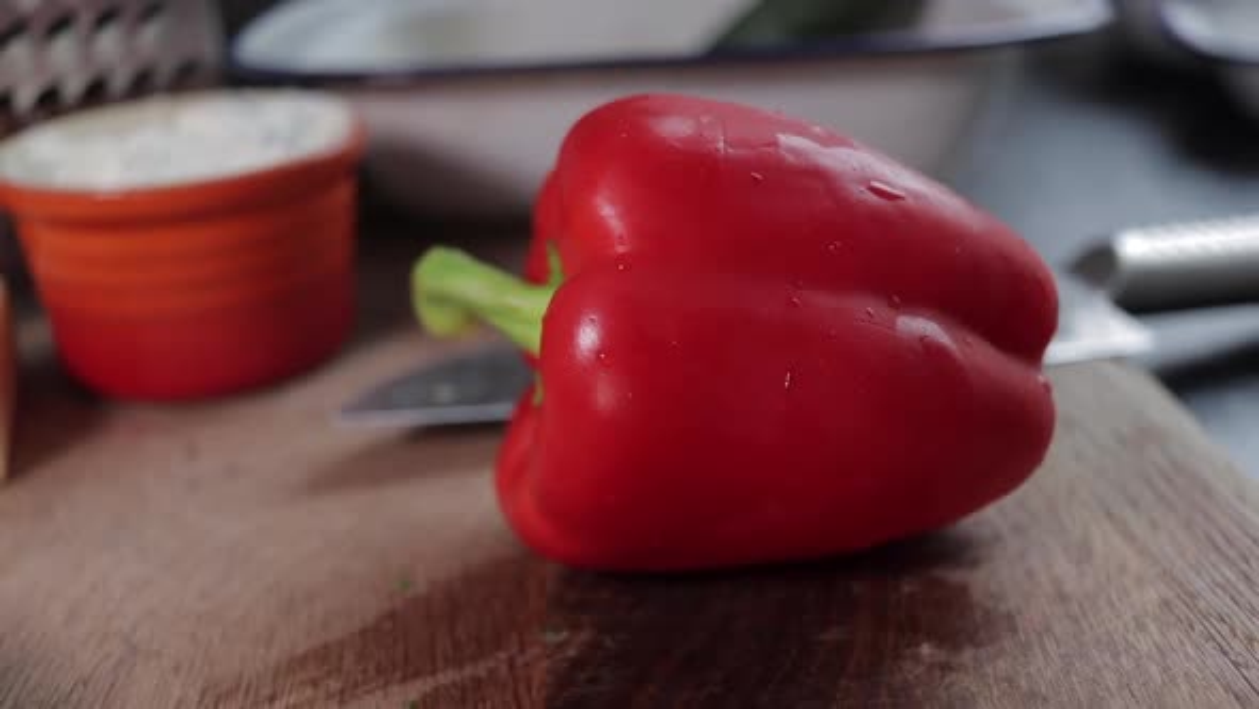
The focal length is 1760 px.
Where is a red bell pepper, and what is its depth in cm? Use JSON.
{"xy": [754, 347], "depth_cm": 28.9}
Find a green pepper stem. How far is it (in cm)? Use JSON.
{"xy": [476, 297], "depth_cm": 32.9}
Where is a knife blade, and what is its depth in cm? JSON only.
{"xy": [506, 370], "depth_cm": 37.7}
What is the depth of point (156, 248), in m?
0.378
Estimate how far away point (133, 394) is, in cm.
39.1
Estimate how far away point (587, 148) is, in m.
0.302
